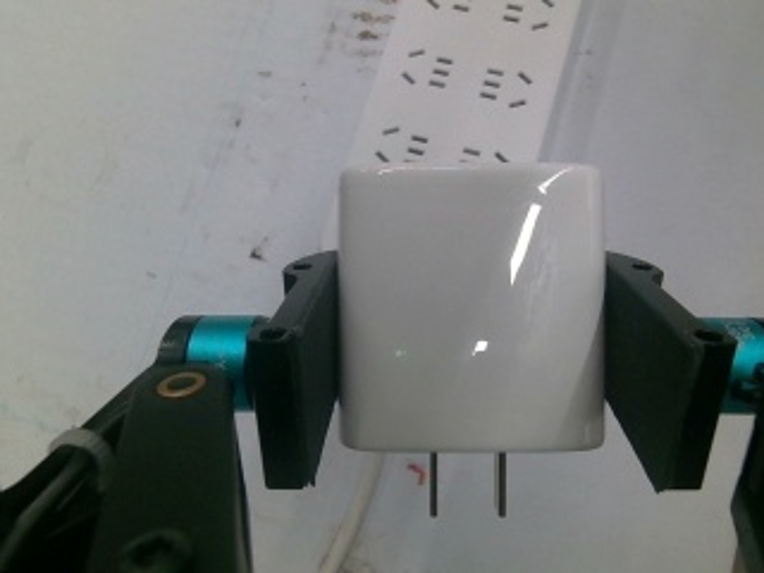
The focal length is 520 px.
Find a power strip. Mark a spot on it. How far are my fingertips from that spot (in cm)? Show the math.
Where the fingertips would meet: pixel (464, 320), depth ≈ 11.4 cm
Power strip: pixel (471, 70), depth ≈ 24.7 cm
Forward = object depth - fingertip depth = 24.7 - 11.4 = 13.3 cm
Right of the fingertips ≈ 1.5 cm
Down from the fingertips ≈ -11.1 cm
Distance = sqrt(forward^2 + right^2 + down^2) = sqrt(13.3^2 + 1.5^2 + (-11.1)^2) = 17.4 cm
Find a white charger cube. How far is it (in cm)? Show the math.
Position in the image: (473, 259)
Edge pixels: (342, 307), (600, 307)
Size in the image = 600 - 342 = 258 px
Actual size ≈ 4.7 cm
Depth = focal length * actual size / size in the image = 520 * 4.7 / 258 = 9.5 cm
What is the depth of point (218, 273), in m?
0.270
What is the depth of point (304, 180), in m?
0.275
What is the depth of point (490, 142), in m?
0.240
